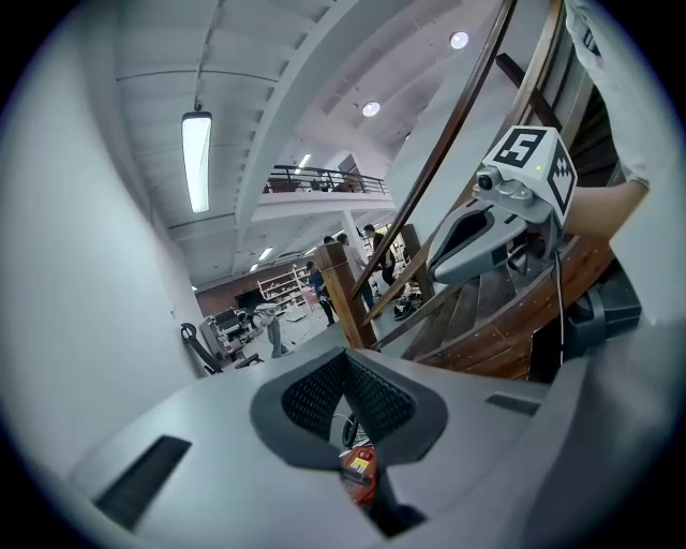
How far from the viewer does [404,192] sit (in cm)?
191.5

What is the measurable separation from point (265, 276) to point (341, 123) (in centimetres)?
596.5

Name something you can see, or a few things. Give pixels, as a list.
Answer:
- cleaner [359, 473]

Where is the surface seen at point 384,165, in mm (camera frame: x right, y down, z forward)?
(1811, -4651, 6229)

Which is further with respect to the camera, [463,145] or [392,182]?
[392,182]

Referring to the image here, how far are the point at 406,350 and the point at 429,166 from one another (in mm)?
1502

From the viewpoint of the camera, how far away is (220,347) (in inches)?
78.86

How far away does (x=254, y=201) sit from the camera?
195.2 centimetres

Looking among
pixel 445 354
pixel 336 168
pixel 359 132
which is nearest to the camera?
pixel 445 354

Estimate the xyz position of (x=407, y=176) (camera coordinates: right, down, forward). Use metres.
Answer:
(0.829, -1.218, 1.809)

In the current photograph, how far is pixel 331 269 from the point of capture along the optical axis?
1055 mm

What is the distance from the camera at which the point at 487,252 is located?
0.12 m

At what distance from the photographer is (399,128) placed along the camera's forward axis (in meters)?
5.07

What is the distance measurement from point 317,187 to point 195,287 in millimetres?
5453

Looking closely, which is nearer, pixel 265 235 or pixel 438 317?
pixel 438 317

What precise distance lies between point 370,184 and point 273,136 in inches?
198.65

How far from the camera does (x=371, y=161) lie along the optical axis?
581.1 cm

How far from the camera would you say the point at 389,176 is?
2006mm
